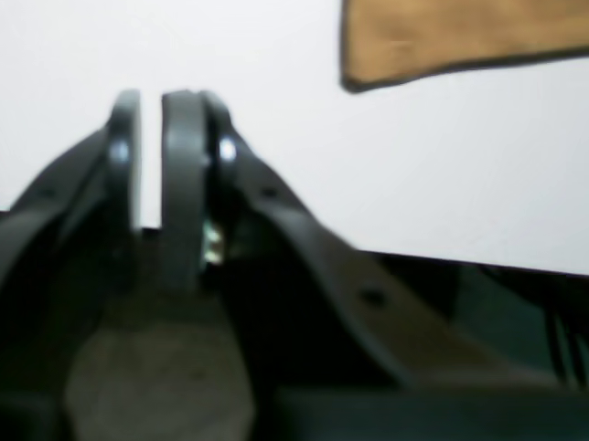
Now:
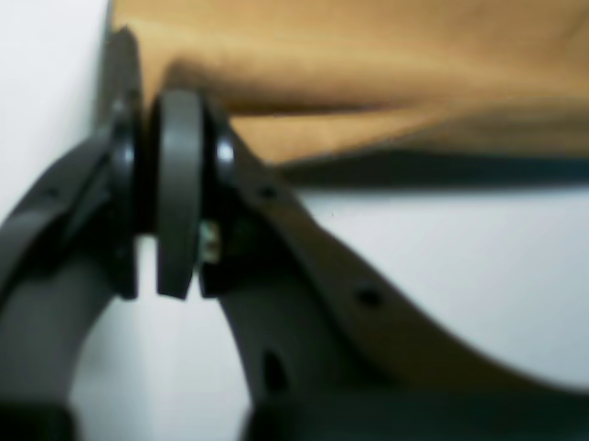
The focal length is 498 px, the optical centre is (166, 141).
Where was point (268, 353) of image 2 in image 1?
on the gripper
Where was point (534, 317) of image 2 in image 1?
out of view
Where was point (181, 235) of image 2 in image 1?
on the gripper
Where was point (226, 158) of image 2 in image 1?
on the gripper
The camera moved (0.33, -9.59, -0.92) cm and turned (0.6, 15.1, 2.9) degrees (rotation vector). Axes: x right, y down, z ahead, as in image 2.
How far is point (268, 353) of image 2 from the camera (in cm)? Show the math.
Match in image 1: it moves with the camera, so can't triangulate
Estimated depth ≈ 8.1 cm
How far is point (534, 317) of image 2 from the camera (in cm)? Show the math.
Match in image 1: out of view, so can't triangulate
Estimated depth ≈ 22.5 cm
